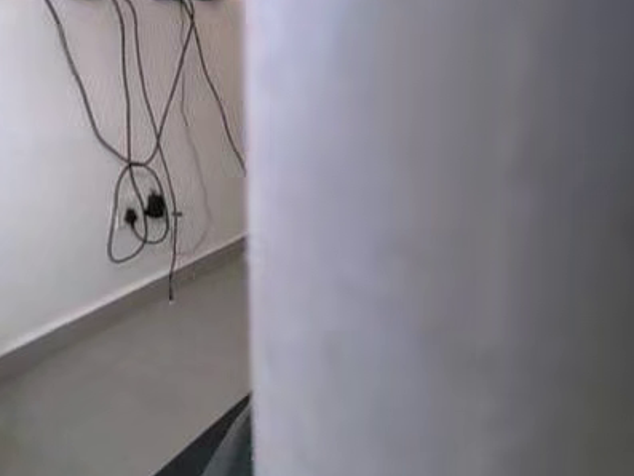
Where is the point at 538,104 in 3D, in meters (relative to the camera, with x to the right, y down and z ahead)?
(0.013, -0.008, 0.038)

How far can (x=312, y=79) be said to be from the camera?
4.1 cm

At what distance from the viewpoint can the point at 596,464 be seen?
0.044 meters

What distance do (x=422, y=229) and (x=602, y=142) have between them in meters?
0.013

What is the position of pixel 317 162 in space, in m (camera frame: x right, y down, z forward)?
(0.000, -0.005, 0.043)

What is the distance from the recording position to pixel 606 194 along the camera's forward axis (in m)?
0.038

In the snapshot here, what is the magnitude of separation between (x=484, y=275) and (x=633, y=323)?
1.0 centimetres

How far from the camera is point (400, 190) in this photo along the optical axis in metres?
0.042

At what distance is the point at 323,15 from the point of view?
0.040m

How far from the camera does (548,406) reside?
0.044 meters

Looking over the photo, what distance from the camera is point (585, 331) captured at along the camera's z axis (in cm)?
4.1

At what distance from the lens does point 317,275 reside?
4.8 centimetres

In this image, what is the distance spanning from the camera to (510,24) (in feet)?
0.120

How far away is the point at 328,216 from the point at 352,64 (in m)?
0.011

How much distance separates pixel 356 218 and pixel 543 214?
0.012 m

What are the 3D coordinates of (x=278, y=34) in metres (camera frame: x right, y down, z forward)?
(-0.002, -0.014, 0.043)
